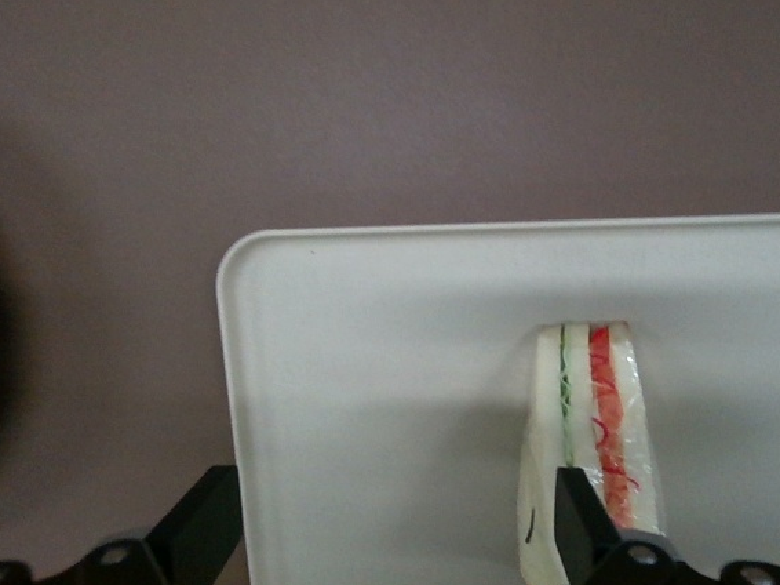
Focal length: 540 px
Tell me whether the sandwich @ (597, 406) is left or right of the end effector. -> Confirmed: right.
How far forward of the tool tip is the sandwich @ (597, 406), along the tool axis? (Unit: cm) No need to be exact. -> 9 cm more.
